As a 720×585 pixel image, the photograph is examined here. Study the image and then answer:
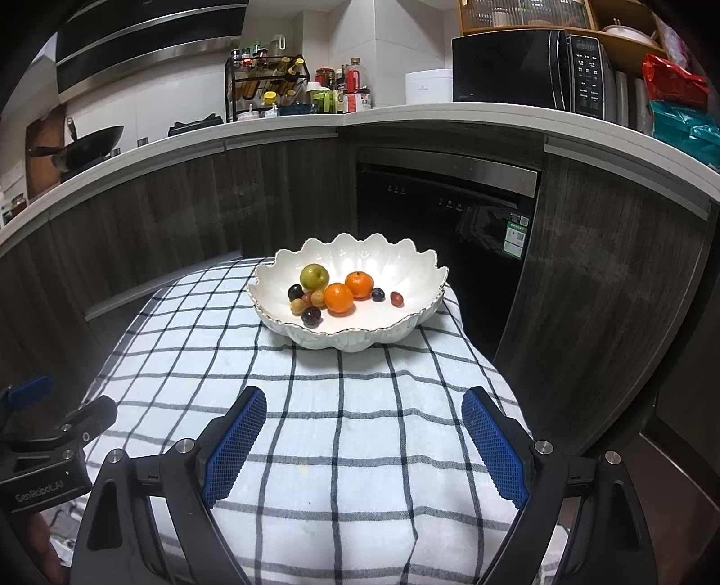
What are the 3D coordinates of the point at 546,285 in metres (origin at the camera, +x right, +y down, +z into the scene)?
(0.342, -0.048, 0.438)

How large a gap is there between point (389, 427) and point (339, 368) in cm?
10.2

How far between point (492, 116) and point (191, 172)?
0.730 m

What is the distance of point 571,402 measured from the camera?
43.6 cm

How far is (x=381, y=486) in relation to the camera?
0.203m

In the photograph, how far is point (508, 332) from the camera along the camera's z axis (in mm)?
556

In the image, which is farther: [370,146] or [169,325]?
[370,146]

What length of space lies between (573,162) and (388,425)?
0.473 m

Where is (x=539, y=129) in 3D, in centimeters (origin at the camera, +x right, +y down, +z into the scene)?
(28.5, -29.4, 31.0)

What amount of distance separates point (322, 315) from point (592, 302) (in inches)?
18.08

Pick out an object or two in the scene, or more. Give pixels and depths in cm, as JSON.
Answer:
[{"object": "green sticker", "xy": [517, 235], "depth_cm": 45.9}, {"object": "green apple", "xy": [313, 275], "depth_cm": 43.3}, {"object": "white scalloped bowl", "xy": [360, 340], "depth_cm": 29.3}]

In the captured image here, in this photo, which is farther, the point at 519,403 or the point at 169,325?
the point at 519,403

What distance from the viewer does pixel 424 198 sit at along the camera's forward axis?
0.637 m

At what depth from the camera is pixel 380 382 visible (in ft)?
0.997

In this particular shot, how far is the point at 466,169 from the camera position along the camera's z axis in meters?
0.495

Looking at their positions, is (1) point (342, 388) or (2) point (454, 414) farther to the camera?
(1) point (342, 388)

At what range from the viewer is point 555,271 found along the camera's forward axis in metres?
0.412

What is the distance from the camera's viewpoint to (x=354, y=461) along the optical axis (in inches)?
8.85
